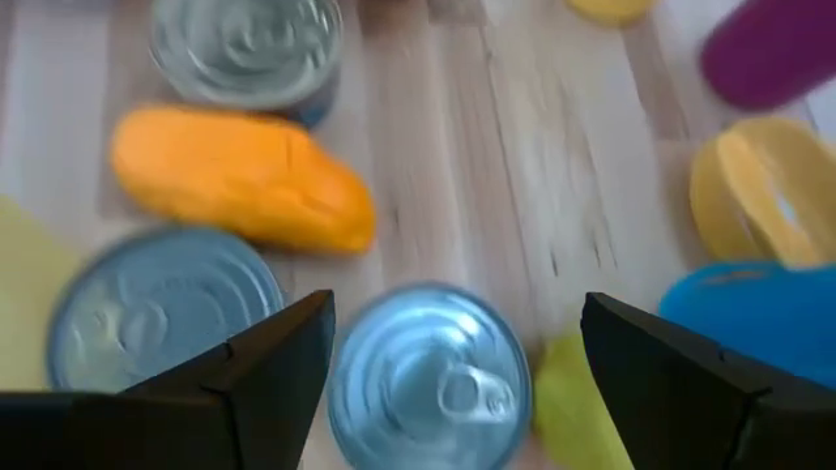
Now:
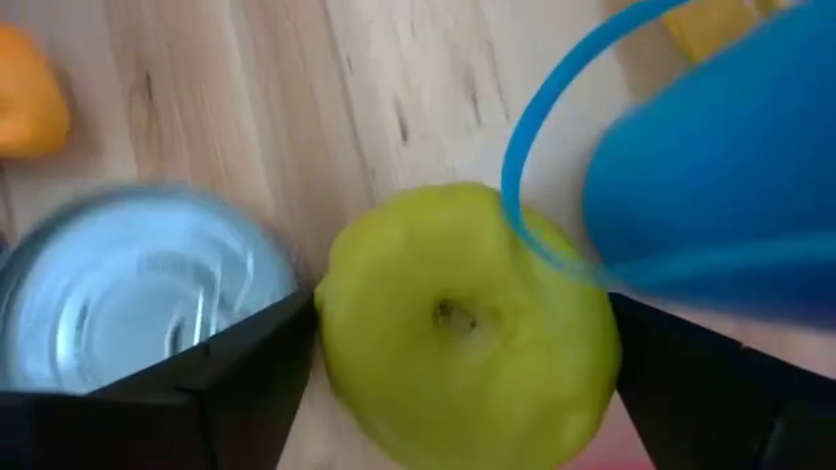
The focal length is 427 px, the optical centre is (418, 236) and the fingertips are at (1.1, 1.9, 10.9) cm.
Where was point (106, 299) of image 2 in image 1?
[401, 354]
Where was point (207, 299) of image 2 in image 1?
[468, 360]
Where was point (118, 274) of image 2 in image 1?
[410, 339]
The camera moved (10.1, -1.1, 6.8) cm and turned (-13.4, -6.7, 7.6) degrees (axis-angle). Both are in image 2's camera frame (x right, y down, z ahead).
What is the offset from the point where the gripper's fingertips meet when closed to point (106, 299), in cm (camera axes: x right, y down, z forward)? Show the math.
Same point in image 1: (401, 354)
Lens distortion: small
Without the rotation = (401, 354) rotated by (13.4, 6.7, -7.6) degrees = (460, 250)
Disparity in x = 460 - 106 = 354 px
Pixels from centre = 460 - 418 = 42 px
Depth = (focal length * move right - pixels from centre * move ahead) / disparity = (427 * 10.1 - 42 * 6.8) / 354 = (4312.7 - 285.6) / 354 = 4027.1 / 354 = 11.4 cm
Right of the camera = (x - centre x) * depth / focal length = (106 - 418) * 11.4 / 427 = -8.3 cm
Down from the camera = (y - centre y) * depth / focal length = (299 - 236) * 11.4 / 427 = 1.7 cm
Offset = (right, down, depth) - fingertips = (-8.3, 1.7, 11.4) - (1.1, 1.9, 10.9) = (-9.4, -0.2, 0.5) cm
Would closing now pinch that exact spot? no
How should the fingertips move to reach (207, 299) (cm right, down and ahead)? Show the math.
Same point in image 1: (468, 360)
Lens distortion: small
Without the rotation = (468, 360) rotated by (13.4, 6.7, -7.6) degrees = (526, 248)
Disparity in x = 526 - 207 = 319 px
Pixels from centre = 526 - 418 = 108 px
Depth = (focal length * move right - pixels from centre * move ahead) / disparity = (427 * 10.1 - 108 * 6.8) / 319 = (4312.7 - 734.4) / 319 = 3578.3 / 319 = 11.2 cm
Right of the camera = (x - centre x) * depth / focal length = (207 - 418) * 11.2 / 427 = -5.5 cm
Down from the camera = (y - centre y) * depth / focal length = (299 - 236) * 11.2 / 427 = 1.7 cm
Offset = (right, down, depth) - fingertips = (-5.5, 1.7, 11.2) - (1.1, 1.9, 10.9) = (-6.6, -0.2, 0.3) cm
Would closing now pinch that exact spot? no
